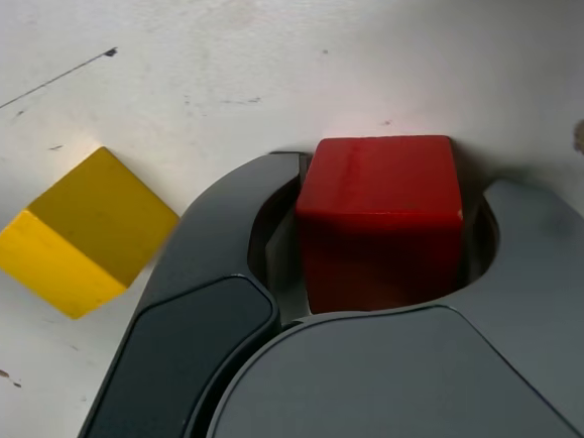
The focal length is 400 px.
Query: If the yellow cube located at <84, 240> stays put, which way does the red cube located at <379, 217> go to reach it, right or left?
Result: left
Query: Would a finger opening of 8 cm be wide enough for the yellow cube located at <84, 240>?
Result: yes
